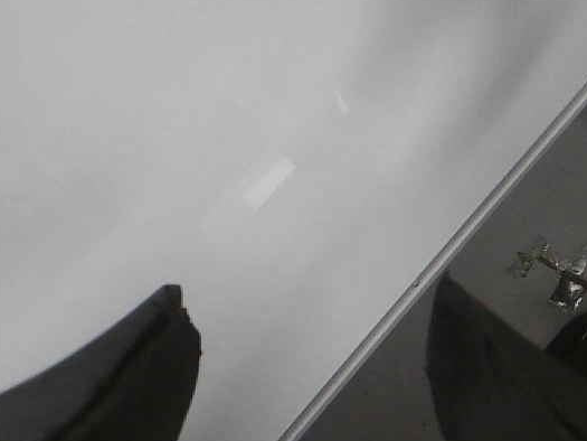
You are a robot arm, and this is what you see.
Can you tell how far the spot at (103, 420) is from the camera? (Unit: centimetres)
About 7.1 centimetres.
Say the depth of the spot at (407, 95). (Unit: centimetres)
About 33.2 centimetres.
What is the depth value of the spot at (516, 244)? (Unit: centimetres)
About 100.6 centimetres.
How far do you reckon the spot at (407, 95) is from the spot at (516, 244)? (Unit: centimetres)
About 76.5 centimetres.
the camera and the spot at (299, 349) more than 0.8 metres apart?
Nope.
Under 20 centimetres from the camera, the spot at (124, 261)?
Nope.
